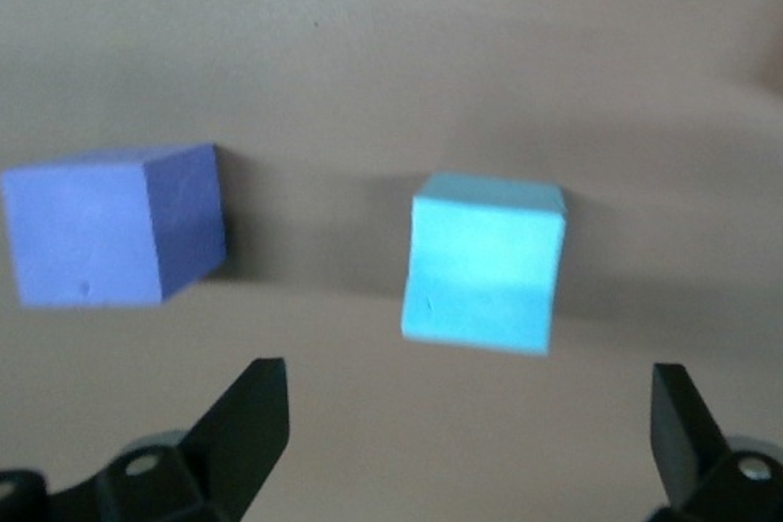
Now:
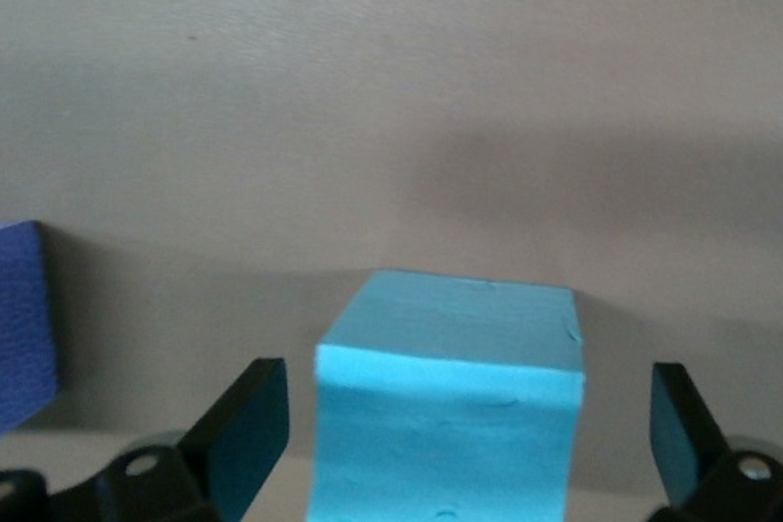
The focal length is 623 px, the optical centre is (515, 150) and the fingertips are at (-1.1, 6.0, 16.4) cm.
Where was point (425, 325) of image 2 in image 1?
[472, 195]
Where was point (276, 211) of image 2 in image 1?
[371, 135]
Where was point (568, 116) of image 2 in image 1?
[559, 76]
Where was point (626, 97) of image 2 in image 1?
[596, 64]
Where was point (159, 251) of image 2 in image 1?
[295, 162]
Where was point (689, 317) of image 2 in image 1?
[637, 206]
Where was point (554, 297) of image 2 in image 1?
[548, 189]
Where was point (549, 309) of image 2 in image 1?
[545, 193]
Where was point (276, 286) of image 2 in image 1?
[372, 184]
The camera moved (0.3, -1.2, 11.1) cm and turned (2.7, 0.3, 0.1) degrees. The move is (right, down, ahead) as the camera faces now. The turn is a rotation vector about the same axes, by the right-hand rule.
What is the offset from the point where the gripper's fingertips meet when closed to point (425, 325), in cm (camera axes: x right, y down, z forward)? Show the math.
In image 1: (472, 195)
Lens distortion: small
Corrected for the turn = (472, 195) rotated by (-2.7, -0.3, -0.1) degrees = (469, 225)
Shift in y = 225 − 325 = -100 px
Pixels from centre = 225 − 150 = 75 px
Depth = (focal length × move down − pixels from centre × move ahead) / shift = (623 × (-1.2) − 75 × 11.1) / (-100) = (-747.6 − 832.5) / (-100) = -1580.1 / (-100) = 15.8 cm
Right of the camera = (x − centre x) × depth / focal length = (425 − 515) × 15.8 / 623 = -2.3 cm
Down from the camera = (y − centre y) × depth / focal length = (325 − 150) × 15.8 / 623 = 4.4 cm
Offset = (right, down, depth) − fingertips = (-2.3, 4.4, 15.8) − (-1.1, 6.0, 16.4) = (-1.2, -1.6, -0.6) cm
Between the fingers? maybe
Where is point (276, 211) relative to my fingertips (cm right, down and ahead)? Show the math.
In image 1: (371, 135)
Lens distortion: small
Corrected for the turn = (371, 135) rotated by (-2.7, -0.3, -0.1) degrees = (368, 165)
Shift in x = 368 − 276 = 92 px
Pixels from centre = 368 − 515 = -147 px
Depth = (focal length × move right − pixels from centre × move ahead) / shift = (623 × 0.3 − (-147) × 11.1) / 92 = (186.9 − (-1631.7)) / 92 = 1818.6 / 92 = 19.8 cm
Right of the camera = (x − centre x) × depth / focal length = (276 − 515) × 19.8 / 623 = -7.6 cm
Down from the camera = (y − centre y) × depth / focal length = (211 − 150) × 19.8 / 623 = 1.9 cm
Offset = (right, down, depth) − fingertips = (-7.6, 1.9, 19.8) − (-1.1, 6.0, 16.4) = (-6.5, -4.1, 3.4) cm
Between the fingers? no
